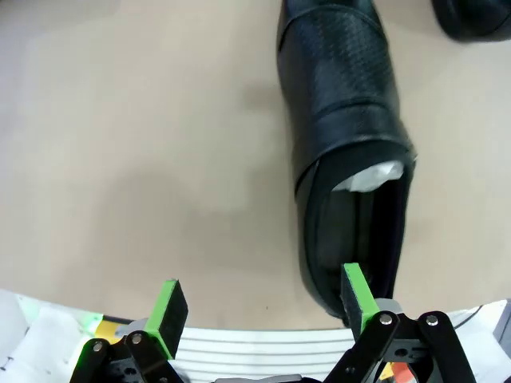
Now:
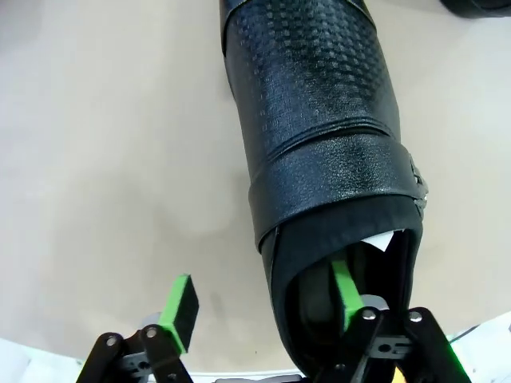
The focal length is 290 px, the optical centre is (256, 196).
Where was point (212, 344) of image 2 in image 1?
[227, 297]
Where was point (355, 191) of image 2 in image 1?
[370, 136]
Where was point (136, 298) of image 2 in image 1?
[166, 247]
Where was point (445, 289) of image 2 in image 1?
[432, 267]
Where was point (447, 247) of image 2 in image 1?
[434, 228]
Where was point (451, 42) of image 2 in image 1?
[446, 60]
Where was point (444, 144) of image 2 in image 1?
[434, 140]
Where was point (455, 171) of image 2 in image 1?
[443, 163]
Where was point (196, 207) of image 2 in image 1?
[234, 166]
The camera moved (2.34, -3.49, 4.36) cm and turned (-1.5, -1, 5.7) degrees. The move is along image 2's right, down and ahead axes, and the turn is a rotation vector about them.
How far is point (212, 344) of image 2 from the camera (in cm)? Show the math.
In image 1: (227, 297)
Lens distortion: too large to triangulate
Depth ≈ 22.5 cm
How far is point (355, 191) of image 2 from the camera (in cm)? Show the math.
In image 1: (370, 136)
Lens distortion: too large to triangulate
Depth ≈ 8.7 cm
